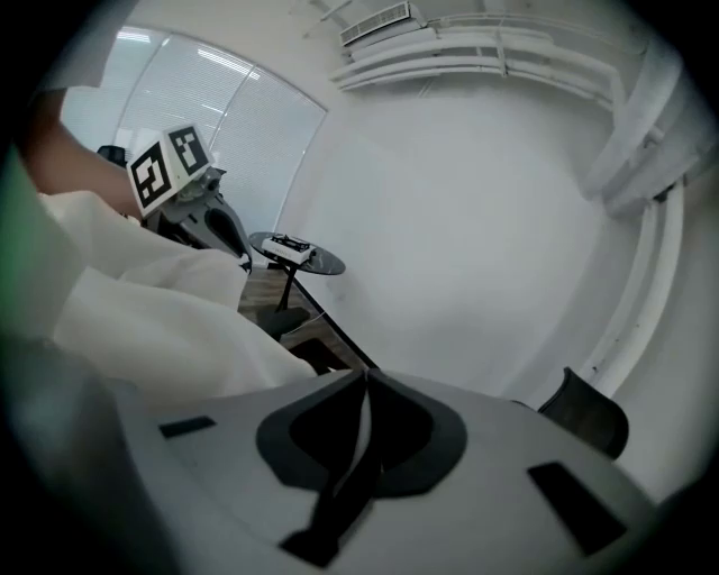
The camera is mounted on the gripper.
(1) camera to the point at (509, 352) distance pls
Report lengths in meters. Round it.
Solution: 0.84m
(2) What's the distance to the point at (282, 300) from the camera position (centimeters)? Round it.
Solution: 149cm
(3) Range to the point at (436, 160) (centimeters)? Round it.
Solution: 116cm
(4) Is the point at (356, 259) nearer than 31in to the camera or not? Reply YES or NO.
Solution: NO
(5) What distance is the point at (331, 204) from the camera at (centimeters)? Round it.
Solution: 190cm
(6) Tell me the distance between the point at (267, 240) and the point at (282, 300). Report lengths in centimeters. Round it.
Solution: 72cm
